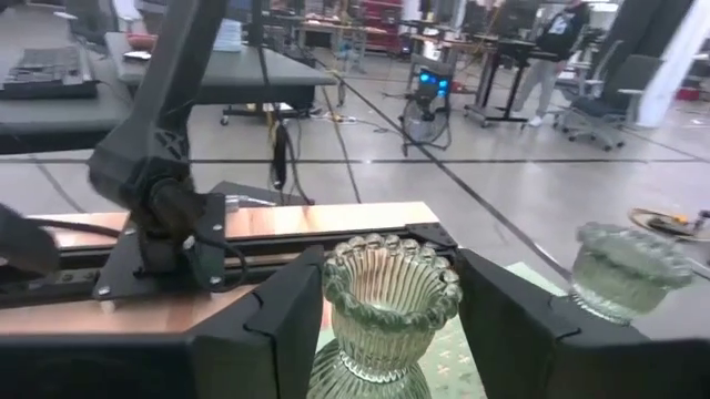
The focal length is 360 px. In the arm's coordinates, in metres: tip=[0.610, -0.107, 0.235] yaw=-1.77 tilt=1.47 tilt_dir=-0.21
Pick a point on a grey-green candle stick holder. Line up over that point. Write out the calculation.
Grey-green candle stick holder: pixel (387, 299)
Spot straight below the gripper: (386, 287)
Gap right in the picture ≈ 0.002 m
Gap up in the picture ≈ 0.002 m
Picture right, in the arm's axes = (cos(yaw), sin(yaw)) = (cos(-1.77), sin(-1.77)) = (-0.198, -0.980)
Picture up, in the arm's axes = (-sin(yaw), cos(yaw)) = (0.980, -0.198)
Move = gap right · picture right + gap up · picture up = 0.002 · (-0.198, -0.980) + 0.002 · (0.980, -0.198) = (0.002, -0.002) m
Target = tip + move = (0.610, -0.107) + (0.002, -0.002) = (0.612, -0.109) m
Length of the move = √(0.002² + (-0.002)²) = 0.003 m
Lined up to begin with (within 0.02 m)? 0.003 < 0.02, so yes
